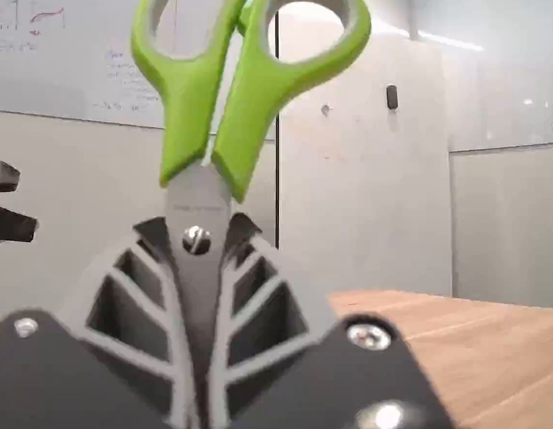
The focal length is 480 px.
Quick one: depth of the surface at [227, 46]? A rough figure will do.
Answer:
13 cm or so.
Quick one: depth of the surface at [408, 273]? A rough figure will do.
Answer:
264 cm or so.
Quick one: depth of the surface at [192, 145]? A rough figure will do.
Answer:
11 cm or so.
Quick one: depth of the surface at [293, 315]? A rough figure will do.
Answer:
9 cm or so.
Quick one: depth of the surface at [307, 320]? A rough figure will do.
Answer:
9 cm or so.
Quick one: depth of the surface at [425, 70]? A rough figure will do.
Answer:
267 cm or so.
